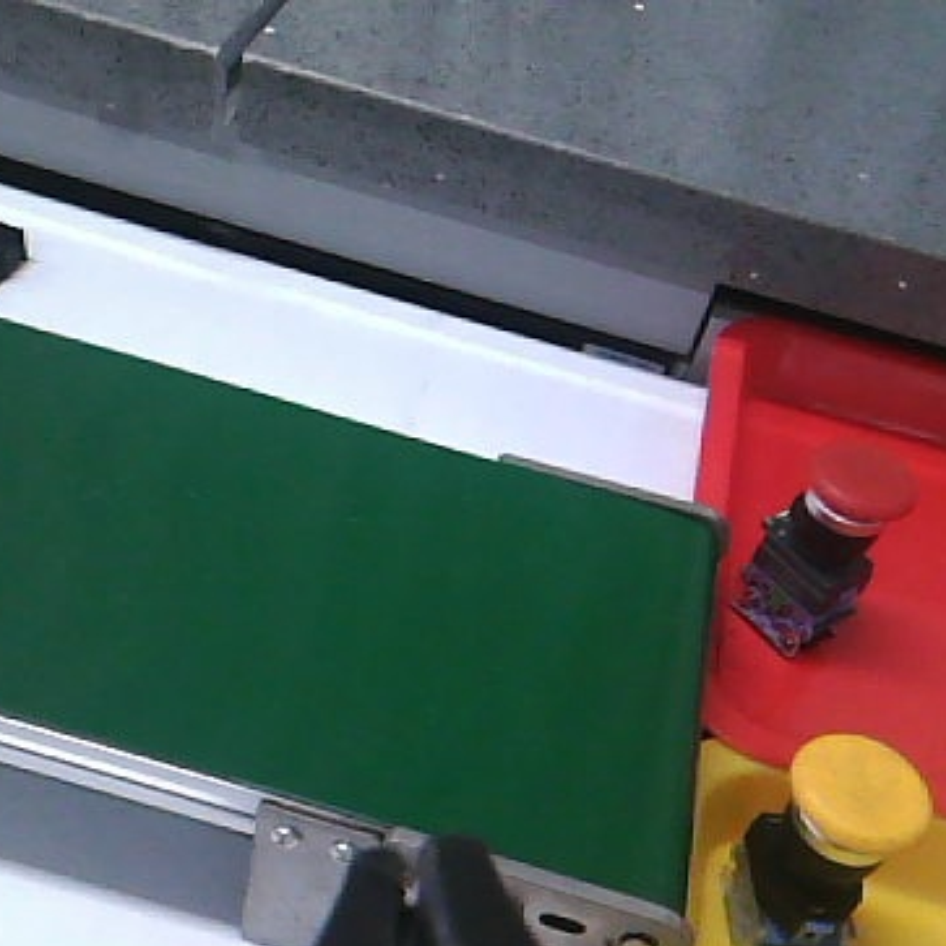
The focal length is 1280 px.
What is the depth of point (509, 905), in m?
0.10
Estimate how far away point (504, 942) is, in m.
0.09
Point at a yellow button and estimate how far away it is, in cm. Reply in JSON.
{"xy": [863, 796], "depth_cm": 34.2}
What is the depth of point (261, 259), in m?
0.61
